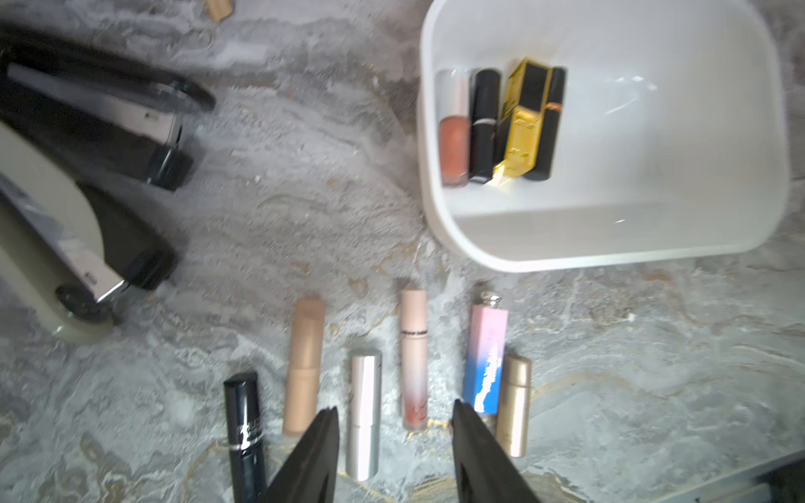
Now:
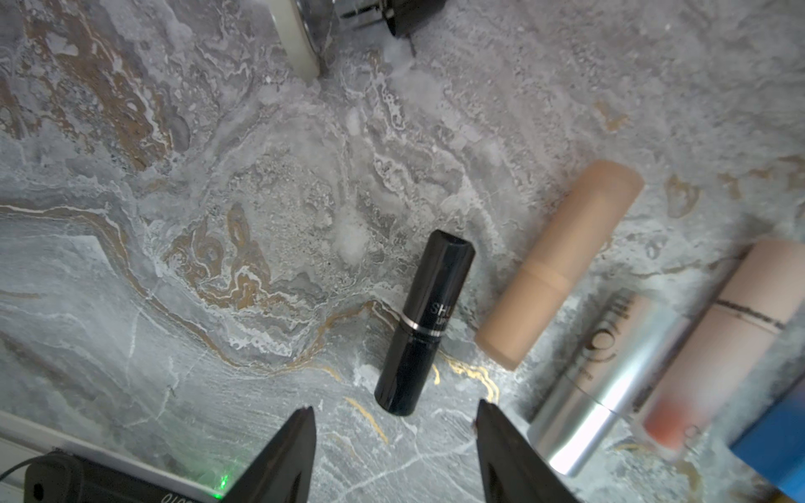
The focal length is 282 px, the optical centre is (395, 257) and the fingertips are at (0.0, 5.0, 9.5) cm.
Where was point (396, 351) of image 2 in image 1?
[234, 469]
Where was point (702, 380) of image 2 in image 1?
[410, 378]
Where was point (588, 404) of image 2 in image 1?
[354, 431]
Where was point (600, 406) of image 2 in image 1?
[361, 428]
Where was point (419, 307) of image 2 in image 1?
[234, 433]
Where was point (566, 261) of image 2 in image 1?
[307, 360]
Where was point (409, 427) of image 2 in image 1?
out of view
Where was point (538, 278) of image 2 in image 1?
[297, 377]
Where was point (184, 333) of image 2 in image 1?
out of view
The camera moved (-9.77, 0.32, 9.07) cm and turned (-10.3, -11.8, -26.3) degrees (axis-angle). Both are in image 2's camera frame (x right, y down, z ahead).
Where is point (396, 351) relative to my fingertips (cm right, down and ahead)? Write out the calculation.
Match in image 1: (234, 469)
Lens distortion: small
Corrected for the turn = (234, 469) rotated by (10.3, 11.8, 26.3) degrees = (261, 321)
Shift in x = 261 - 396 = -135 px
Pixels from centre = 261 - 395 = -134 px
Depth = (focal length * move right - pixels from centre * move ahead) / shift = (282 * (-9.77) - (-134) * 9.07) / (-135) = (-2755.14 - (-1215.38)) / (-135) = -1539.76 / (-135) = 11.4 cm
Right of the camera ≈ 0.0 cm
Down from the camera ≈ 3.6 cm
From the fingertips = (right, down, depth) - fingertips = (0.0, 3.6, 11.4) - (0.0, 5.0, 9.5) = (0.0, -1.4, 1.9) cm
Between the fingers? no
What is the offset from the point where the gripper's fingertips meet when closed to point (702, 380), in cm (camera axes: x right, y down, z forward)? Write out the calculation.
Match in image 1: (410, 378)
Lens distortion: small
Corrected for the turn = (410, 378) rotated by (10.3, 11.8, 26.3) degrees = (423, 332)
Shift in x = 423 - 702 = -279 px
Pixels from centre = 423 - 395 = 28 px
Depth = (focal length * move right - pixels from centre * move ahead) / shift = (282 * (-9.77) - 28 * 9.07) / (-279) = (-2755.14 - 253.96) / (-279) = -3009.1 / (-279) = 10.8 cm
Right of the camera ≈ 11.8 cm
Down from the camera ≈ 4.4 cm
From the fingertips = (right, down, depth) - fingertips = (11.8, 4.4, 10.8) - (0.0, 5.0, 9.5) = (11.8, -0.6, 1.3) cm
Between the fingers? no
